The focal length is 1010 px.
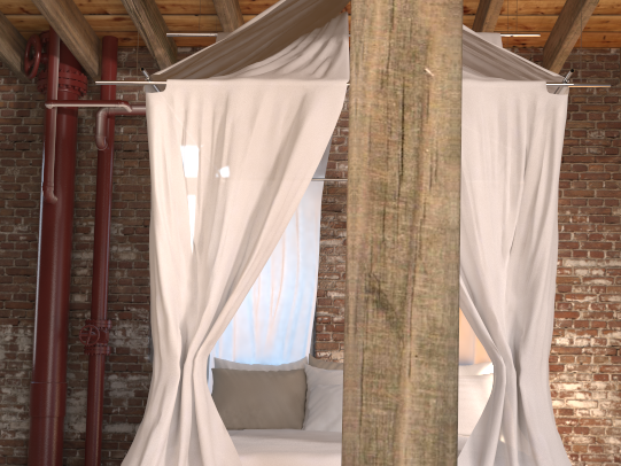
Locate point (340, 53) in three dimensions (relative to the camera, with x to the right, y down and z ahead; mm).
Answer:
(131, -807, 4608)

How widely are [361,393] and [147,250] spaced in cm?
556

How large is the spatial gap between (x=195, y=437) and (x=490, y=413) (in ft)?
4.10

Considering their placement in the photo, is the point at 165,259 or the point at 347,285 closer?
the point at 347,285

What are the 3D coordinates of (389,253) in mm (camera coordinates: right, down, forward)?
(200, 51, 2553)

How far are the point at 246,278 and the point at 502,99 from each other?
132 centimetres

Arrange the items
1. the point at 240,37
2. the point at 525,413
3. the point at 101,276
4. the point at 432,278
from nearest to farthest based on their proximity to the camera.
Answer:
1. the point at 432,278
2. the point at 525,413
3. the point at 240,37
4. the point at 101,276

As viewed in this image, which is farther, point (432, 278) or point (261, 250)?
point (261, 250)

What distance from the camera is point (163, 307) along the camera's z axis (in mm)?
4237

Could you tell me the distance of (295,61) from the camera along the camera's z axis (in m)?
4.58

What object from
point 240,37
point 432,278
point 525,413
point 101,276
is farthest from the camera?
point 101,276

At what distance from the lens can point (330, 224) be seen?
7834mm

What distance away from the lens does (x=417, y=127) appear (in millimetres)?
2591

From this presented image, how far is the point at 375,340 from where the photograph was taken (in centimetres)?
252

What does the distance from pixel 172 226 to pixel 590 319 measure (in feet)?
14.3

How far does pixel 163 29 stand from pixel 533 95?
3908 millimetres

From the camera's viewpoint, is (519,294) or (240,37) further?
(240,37)

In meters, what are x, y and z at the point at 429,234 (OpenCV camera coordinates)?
(0.30, 0.01, 2.55)

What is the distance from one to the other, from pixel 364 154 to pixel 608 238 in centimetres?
555

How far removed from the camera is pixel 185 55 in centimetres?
807

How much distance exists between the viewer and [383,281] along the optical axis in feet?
8.34

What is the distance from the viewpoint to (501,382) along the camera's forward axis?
4.18m

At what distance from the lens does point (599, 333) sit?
7.63 m
